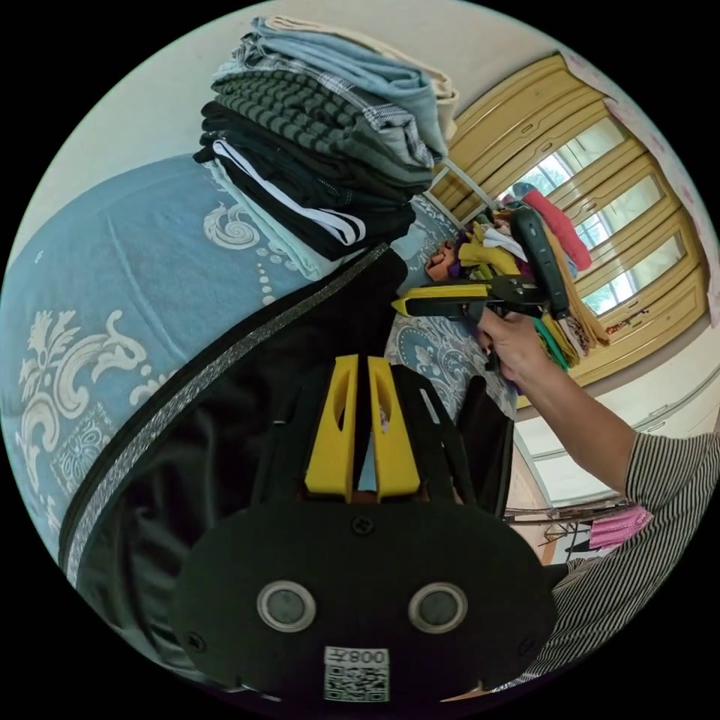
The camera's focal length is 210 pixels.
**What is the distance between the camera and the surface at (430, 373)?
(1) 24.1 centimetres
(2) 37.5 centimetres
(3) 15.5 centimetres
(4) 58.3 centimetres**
(2)

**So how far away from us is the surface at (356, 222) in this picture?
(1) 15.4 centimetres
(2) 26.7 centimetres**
(2)

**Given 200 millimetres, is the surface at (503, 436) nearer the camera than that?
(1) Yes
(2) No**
(2)

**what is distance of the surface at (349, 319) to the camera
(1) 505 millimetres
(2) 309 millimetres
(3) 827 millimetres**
(2)

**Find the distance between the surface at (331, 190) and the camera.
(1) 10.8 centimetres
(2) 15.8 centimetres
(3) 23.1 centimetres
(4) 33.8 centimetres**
(3)

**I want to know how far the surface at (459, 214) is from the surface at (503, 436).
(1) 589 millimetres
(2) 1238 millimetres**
(2)

